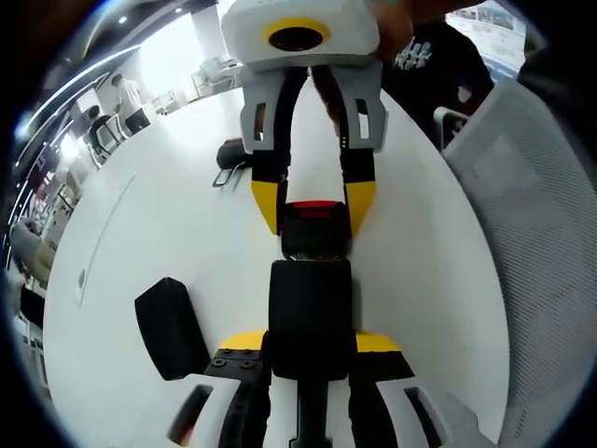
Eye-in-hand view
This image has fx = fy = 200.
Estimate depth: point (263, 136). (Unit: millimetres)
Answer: Approx. 125 millimetres
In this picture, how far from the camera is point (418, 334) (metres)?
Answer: Approx. 0.115 metres
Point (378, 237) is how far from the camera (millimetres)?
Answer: Approx. 158 millimetres
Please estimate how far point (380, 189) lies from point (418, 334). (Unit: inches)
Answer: Approx. 5.4 inches
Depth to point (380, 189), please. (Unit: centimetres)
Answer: Approx. 18.5 centimetres
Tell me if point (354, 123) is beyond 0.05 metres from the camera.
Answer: Yes
